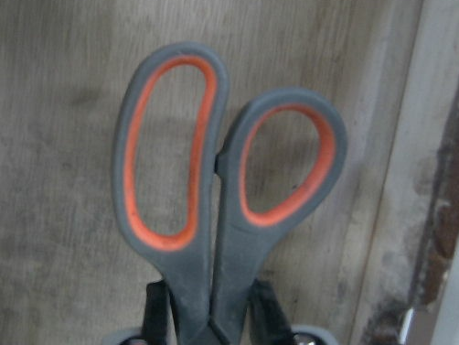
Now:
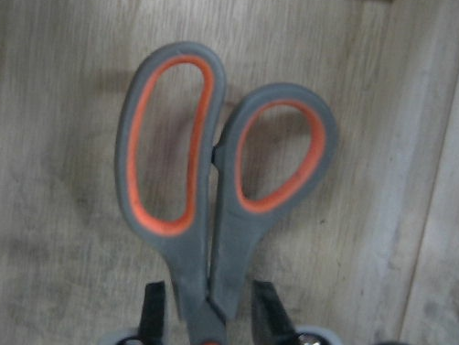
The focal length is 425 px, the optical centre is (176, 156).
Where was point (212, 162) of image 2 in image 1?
moved
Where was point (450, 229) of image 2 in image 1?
[404, 180]
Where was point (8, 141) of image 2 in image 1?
out of view
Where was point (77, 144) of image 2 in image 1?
[62, 109]
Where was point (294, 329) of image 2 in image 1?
on the gripper
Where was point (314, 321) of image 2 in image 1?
[287, 282]
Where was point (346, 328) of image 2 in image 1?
[314, 285]
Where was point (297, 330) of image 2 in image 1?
on the gripper
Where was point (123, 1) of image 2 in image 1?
out of view
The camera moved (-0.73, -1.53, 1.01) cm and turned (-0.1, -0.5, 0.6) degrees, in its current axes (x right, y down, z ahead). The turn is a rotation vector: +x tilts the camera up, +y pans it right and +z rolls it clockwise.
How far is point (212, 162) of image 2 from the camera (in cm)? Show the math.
Same point in image 1: it moved, so can't triangulate
Estimated depth ~ 16.3 cm
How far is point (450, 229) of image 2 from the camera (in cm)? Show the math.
Same point in image 1: (404, 180)
Lens distortion: small
With the camera's turn undone = (404, 180) rotated by (0.1, 0.5, -0.6) degrees = (409, 177)
Disparity in y = 177 - 229 = -52 px
Pixels from centre = 177 - 156 = 21 px
Depth = (focal length * move down - pixels from centre * move ahead) / disparity = (425 * (-1.53) - 21 * 1.01) / (-52) = (-650.25 - 21.21) / (-52) = -671.46 / (-52) = 12.9 cm
